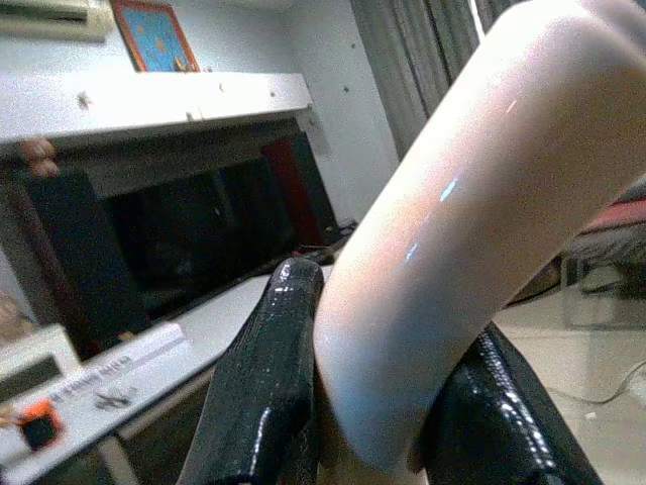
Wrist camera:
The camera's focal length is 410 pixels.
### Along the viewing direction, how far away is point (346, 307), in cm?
6.1cm

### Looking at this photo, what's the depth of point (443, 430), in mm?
61mm

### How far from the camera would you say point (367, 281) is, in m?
0.060m

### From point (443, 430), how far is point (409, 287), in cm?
2.3cm

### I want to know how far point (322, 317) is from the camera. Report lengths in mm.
63mm

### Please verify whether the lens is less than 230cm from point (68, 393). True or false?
true

